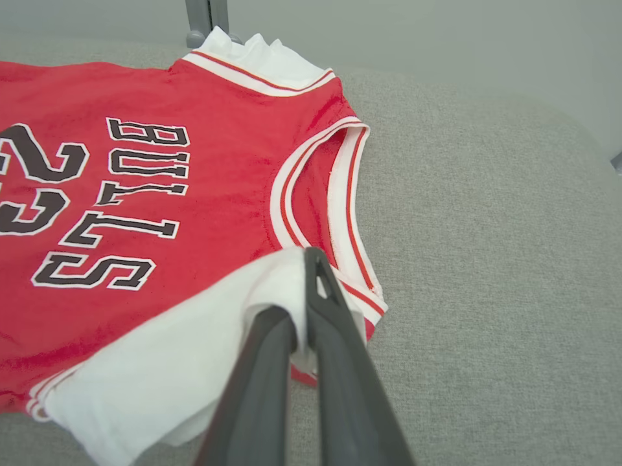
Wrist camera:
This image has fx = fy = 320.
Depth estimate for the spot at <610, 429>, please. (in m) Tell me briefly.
Its depth is about 0.204 m.
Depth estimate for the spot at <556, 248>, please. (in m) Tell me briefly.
Its depth is about 0.268 m.
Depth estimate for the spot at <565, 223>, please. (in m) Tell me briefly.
Its depth is about 0.284 m.
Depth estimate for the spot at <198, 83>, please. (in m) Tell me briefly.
Its depth is about 0.288 m.
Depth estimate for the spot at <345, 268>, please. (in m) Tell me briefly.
Its depth is about 0.216 m.
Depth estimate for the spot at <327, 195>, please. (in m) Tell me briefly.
Its depth is about 0.247 m.
